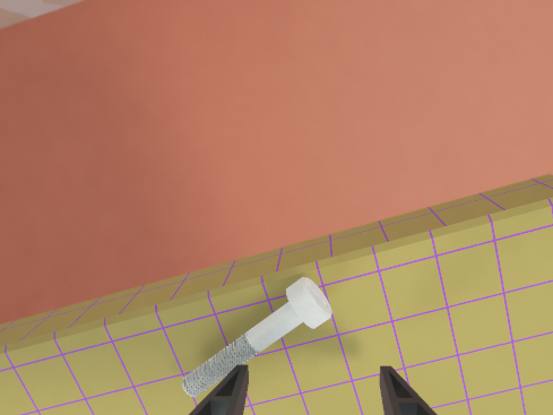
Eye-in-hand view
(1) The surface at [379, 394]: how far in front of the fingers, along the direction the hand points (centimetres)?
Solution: The forward offset of the surface at [379, 394] from the gripper's fingertips along the tool axis is 1 centimetre.
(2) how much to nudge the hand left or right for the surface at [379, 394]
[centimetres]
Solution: The side-to-side move that centers the gripper on the surface at [379, 394] is 2 centimetres to the right.
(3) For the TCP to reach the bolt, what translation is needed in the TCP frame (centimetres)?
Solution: To touch the bolt, the robot must shift its gripper 1 centimetre to the left, 2 centimetres up and 0 centimetres back.
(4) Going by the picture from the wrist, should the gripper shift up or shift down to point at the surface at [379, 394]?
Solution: As shown by the wrist cam, the gripper reaches the surface at [379, 394] in aim by moving down.
